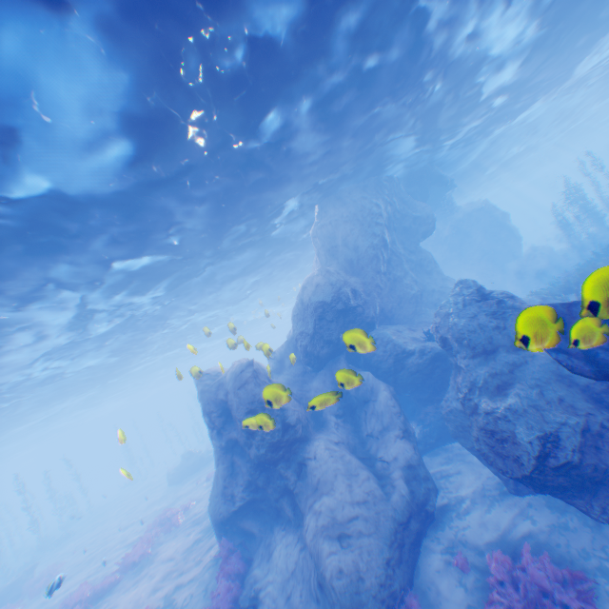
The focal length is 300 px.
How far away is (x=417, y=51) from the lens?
10414 millimetres

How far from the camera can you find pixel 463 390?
896 centimetres

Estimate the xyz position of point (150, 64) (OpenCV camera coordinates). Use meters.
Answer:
(-3.31, -5.18, 6.57)

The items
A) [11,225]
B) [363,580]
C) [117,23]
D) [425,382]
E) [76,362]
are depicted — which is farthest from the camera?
[76,362]

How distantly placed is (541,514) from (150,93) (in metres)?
14.8

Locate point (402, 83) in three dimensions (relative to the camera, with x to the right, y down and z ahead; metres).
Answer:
(3.71, -8.42, 11.59)

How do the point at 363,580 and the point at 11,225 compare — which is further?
the point at 11,225

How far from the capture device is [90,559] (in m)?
20.5

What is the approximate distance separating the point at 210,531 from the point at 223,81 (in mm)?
18234

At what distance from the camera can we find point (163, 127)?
320 inches

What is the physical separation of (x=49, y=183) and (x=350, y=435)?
1240cm

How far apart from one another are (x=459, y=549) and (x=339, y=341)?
7.61m

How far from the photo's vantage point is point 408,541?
8.75 meters

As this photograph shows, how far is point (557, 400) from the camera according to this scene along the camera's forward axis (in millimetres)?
7418

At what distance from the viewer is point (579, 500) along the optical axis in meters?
6.63

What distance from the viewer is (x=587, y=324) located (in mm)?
3814

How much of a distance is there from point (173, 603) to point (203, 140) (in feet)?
52.7

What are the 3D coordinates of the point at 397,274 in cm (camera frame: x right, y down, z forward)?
(530, -171, 1741)

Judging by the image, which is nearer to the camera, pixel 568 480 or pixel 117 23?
pixel 117 23

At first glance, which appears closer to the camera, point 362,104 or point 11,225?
point 11,225

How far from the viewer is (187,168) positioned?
10039 millimetres

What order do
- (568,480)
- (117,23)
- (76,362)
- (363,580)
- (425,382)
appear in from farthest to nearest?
(76,362), (425,382), (363,580), (568,480), (117,23)

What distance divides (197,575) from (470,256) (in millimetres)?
31172
